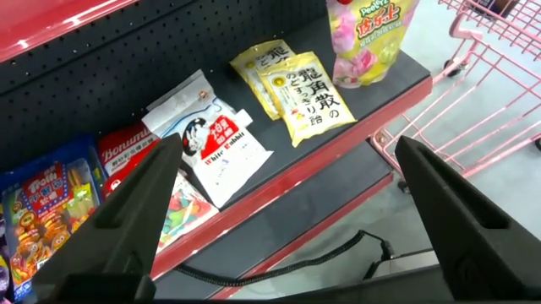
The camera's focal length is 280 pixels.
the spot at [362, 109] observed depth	0.553 m
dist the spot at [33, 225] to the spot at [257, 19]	0.562 m
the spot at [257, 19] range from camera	0.583 m
